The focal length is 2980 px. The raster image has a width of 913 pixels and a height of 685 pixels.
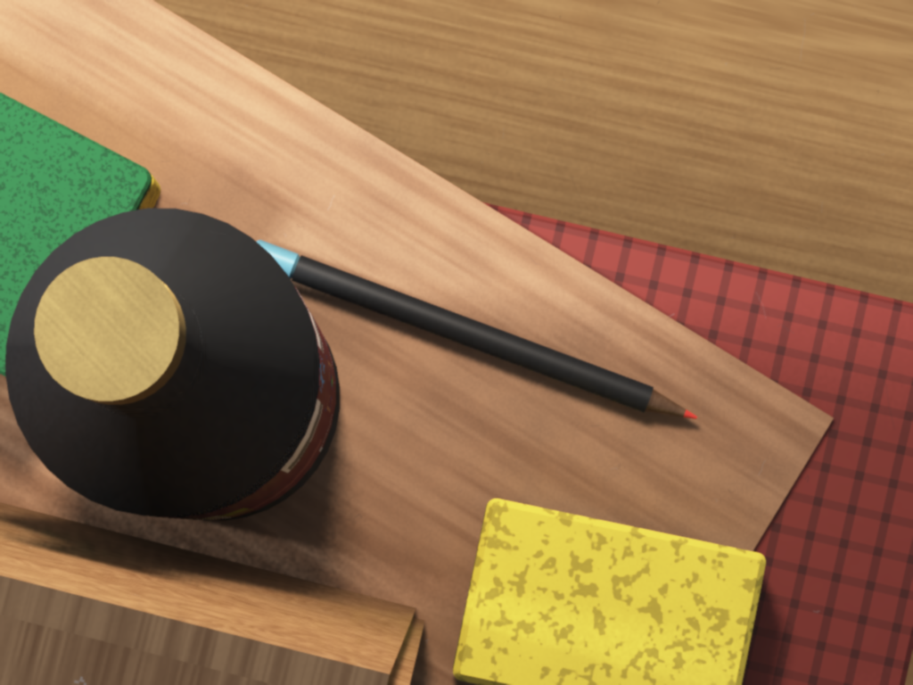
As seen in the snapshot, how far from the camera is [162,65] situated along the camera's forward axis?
925 millimetres

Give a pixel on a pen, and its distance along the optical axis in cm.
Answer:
(473, 334), 91.1 cm

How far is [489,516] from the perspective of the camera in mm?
891

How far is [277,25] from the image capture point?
5.744ft

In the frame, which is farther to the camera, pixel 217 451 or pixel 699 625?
pixel 699 625

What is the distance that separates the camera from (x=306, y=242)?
3.024ft

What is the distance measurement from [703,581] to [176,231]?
0.242 meters

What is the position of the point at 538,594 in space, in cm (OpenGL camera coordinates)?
(2.4, -7.5, -88.9)

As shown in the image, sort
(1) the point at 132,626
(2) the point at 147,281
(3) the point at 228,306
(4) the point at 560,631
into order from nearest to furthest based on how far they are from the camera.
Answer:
(1) the point at 132,626, (2) the point at 147,281, (3) the point at 228,306, (4) the point at 560,631

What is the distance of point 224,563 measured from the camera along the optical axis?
2.854 feet

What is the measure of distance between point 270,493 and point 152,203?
0.432ft

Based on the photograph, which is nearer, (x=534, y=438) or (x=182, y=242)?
(x=182, y=242)

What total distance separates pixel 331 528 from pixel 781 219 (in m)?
0.869

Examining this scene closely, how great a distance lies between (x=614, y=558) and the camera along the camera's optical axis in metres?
0.889

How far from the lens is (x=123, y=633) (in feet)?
1.542

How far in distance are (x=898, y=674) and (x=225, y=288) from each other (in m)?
0.308

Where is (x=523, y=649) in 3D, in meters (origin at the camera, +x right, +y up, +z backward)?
(0.020, -0.091, -0.888)

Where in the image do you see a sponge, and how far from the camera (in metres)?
(603, 604), 0.889 metres

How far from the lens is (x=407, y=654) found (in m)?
0.636
